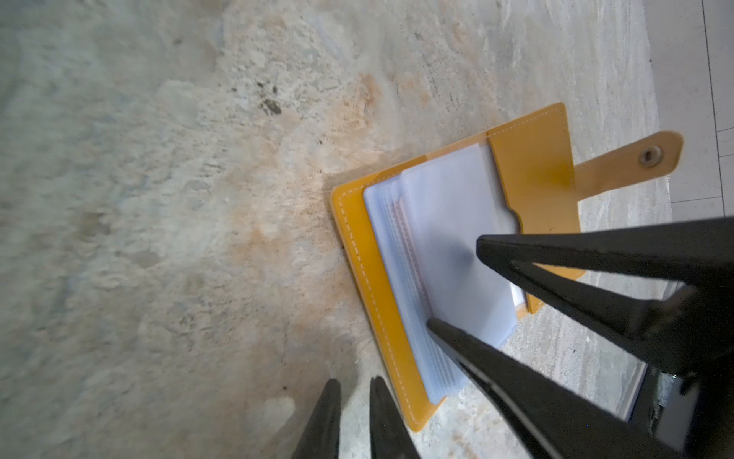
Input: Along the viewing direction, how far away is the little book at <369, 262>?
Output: 10.3 cm
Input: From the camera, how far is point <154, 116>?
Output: 7.3 cm
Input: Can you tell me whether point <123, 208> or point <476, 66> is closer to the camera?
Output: Point <123, 208>
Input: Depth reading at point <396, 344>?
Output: 10.8 cm
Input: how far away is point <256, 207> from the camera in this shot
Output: 8.7 cm
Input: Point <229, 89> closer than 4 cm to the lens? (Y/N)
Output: N
